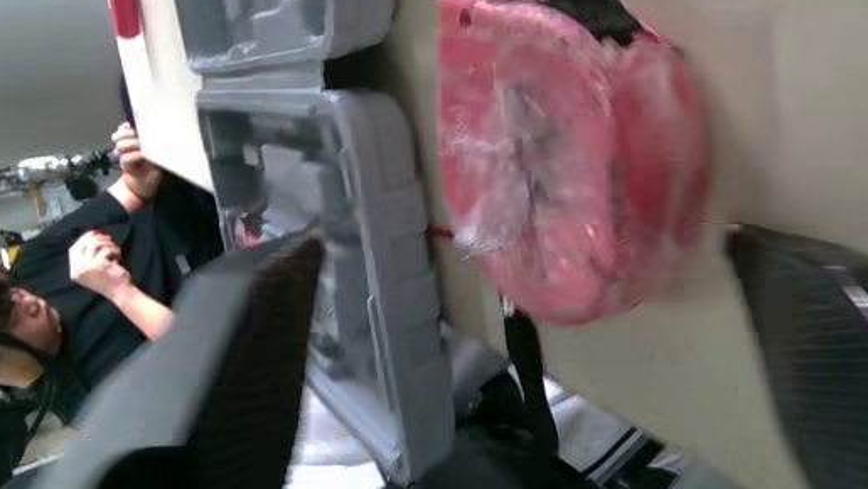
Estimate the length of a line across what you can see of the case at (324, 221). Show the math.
Real size ≈ 11.7 cm
Edges: (298, 91), (373, 456)
Size in the image = √((373 - 298)² + (456 - 91)²) = 373 px
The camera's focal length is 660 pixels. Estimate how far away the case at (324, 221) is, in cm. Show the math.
Distance = focal length × real size / size in the image = 660 × 11.7 / 373 = 20.7 cm
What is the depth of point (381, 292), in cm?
18.0
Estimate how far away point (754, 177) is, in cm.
9.8
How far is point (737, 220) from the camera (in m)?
0.102
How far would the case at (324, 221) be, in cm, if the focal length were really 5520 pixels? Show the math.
Distance = focal length × real size / size in the image = 5520 × 11.7 / 373 = 173.1 cm
